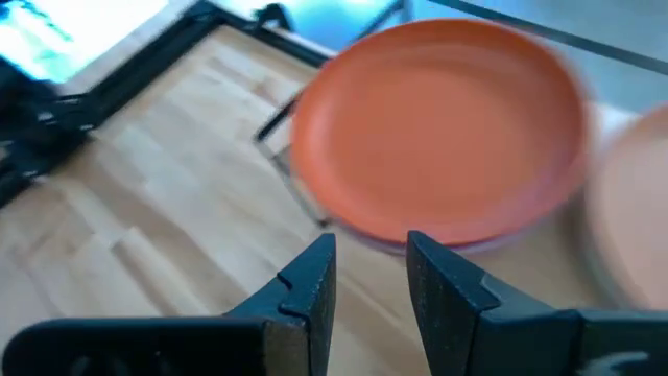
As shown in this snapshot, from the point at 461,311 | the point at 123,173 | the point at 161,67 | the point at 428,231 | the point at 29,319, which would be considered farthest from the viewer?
the point at 161,67

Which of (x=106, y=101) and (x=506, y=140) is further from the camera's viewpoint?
(x=106, y=101)

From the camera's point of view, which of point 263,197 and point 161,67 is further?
point 161,67

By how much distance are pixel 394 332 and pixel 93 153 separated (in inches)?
21.86

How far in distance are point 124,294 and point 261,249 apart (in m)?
0.187

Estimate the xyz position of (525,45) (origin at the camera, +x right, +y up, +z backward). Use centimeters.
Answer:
(13.4, 10.4, -24.3)

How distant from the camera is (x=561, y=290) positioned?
0.347m

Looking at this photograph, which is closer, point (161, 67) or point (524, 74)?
point (524, 74)

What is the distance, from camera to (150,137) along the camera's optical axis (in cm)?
55.5

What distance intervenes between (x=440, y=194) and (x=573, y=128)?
9.1 centimetres

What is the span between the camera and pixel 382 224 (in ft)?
0.678

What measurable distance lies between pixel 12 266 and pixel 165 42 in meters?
0.448

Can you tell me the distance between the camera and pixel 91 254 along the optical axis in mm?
468

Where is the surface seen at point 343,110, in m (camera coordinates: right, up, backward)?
(0.003, 0.063, -0.268)

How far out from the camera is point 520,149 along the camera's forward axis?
0.216 m

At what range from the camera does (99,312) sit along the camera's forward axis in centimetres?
42.5

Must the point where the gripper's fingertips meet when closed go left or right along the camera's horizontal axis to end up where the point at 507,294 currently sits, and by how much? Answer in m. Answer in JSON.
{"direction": "right", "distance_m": 0.022}

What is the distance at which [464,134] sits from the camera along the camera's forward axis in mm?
232

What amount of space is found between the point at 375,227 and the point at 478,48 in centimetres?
16.5

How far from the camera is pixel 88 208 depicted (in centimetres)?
50.8

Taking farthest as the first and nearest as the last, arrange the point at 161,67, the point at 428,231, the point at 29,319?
the point at 161,67 → the point at 29,319 → the point at 428,231

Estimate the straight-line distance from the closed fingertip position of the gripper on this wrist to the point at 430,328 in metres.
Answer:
0.032

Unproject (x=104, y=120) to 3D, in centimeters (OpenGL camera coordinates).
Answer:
(-41.5, 12.2, -59.1)

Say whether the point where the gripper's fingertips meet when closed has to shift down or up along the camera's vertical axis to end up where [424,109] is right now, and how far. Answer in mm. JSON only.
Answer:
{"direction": "up", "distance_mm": 79}

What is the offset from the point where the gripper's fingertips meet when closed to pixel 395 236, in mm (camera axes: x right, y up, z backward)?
(22, -9, -90)

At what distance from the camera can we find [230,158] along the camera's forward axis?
50.6 cm

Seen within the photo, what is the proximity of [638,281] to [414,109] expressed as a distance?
0.563 feet
